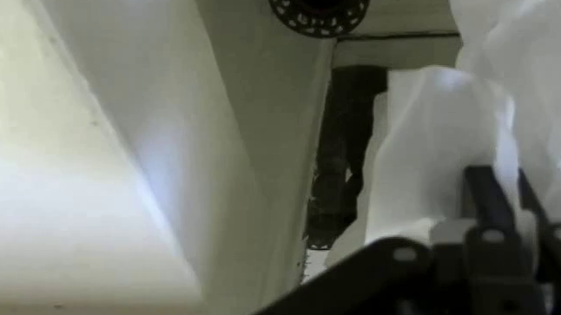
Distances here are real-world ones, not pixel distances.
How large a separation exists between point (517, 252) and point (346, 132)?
26.6 cm

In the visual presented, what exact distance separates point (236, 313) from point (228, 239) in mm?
25

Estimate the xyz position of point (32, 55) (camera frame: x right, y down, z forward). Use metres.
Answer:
(-0.049, -0.021, 0.137)

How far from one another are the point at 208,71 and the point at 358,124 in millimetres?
190

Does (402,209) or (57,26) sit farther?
(402,209)

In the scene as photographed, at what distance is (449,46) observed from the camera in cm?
36.9

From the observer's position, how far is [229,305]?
215 mm

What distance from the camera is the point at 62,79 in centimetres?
14.1

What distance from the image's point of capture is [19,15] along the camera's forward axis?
5.11 inches

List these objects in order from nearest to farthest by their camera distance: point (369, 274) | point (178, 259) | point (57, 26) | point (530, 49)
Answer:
point (369, 274) < point (57, 26) < point (530, 49) < point (178, 259)

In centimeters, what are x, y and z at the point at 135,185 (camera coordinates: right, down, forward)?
(-3.4, 0.7, 16.3)

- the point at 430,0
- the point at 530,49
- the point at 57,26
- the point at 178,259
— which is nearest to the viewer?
the point at 57,26

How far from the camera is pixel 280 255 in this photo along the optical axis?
259 millimetres

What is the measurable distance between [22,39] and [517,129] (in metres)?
0.11

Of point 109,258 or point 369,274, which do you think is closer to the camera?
point 369,274

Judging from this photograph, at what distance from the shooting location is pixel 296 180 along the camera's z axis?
0.29 m

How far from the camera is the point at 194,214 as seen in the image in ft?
0.63

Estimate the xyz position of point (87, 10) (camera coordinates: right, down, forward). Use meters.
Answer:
(-0.040, -0.031, 0.141)

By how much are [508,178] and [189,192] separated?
0.09 m

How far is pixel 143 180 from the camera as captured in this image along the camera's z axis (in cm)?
16.4

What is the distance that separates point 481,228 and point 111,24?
9.3cm

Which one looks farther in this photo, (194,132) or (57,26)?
(194,132)

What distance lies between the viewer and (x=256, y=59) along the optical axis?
32.4 centimetres
